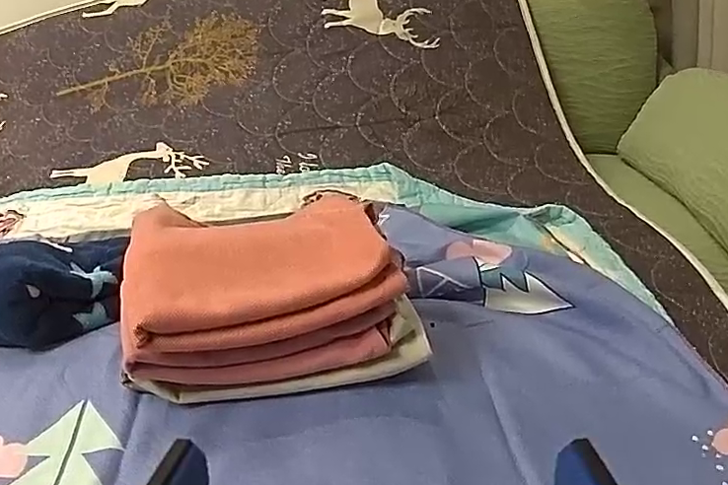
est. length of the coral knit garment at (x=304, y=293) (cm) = 19.8
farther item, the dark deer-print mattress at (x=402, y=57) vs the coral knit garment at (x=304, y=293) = dark deer-print mattress
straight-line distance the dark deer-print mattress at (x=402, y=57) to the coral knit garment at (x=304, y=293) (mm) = 896
